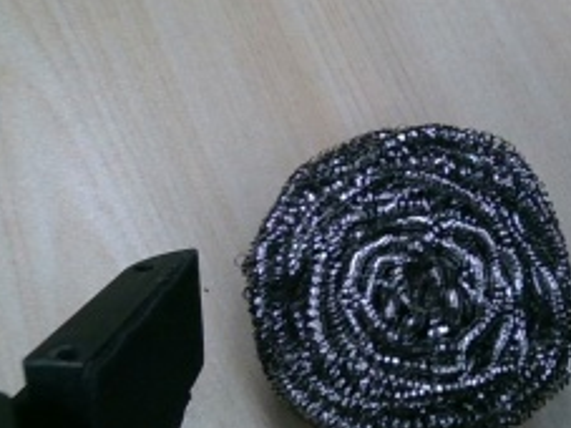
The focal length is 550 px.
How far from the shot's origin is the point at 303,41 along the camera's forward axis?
0.138 m

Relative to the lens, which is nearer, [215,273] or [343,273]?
[343,273]

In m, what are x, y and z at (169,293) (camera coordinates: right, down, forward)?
(-0.016, 0.012, 0.082)

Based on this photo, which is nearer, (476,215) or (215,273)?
(476,215)

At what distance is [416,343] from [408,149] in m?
0.033

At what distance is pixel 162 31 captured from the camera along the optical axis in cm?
14.4

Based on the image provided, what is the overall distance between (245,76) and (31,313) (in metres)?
0.075

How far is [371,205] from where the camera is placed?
90mm

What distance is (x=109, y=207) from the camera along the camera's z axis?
13.6 centimetres

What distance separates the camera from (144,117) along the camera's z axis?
0.457 ft

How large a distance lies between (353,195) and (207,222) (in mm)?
51

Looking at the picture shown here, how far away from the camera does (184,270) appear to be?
3.43 inches

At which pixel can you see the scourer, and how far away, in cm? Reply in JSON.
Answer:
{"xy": [413, 308], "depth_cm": 8.4}

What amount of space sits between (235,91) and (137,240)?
43 millimetres

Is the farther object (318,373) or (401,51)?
(401,51)

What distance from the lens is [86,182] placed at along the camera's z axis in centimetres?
13.8

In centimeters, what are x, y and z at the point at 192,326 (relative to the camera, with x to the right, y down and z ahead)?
(-1.5, 1.8, 9.0)

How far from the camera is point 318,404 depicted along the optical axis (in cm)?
8.7
